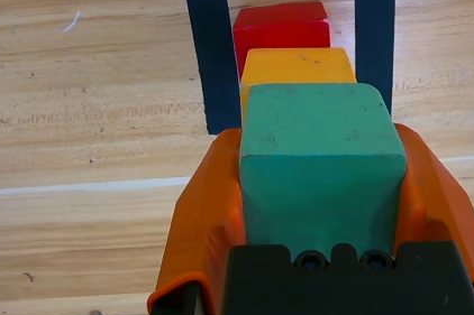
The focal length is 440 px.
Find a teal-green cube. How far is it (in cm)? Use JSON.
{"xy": [324, 164], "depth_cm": 10.5}
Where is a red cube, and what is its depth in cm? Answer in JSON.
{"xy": [299, 24], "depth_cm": 18.1}
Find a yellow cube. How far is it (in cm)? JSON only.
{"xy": [326, 64], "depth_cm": 17.2}
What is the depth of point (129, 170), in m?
0.259
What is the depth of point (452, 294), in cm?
6.9
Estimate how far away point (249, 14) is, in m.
0.204
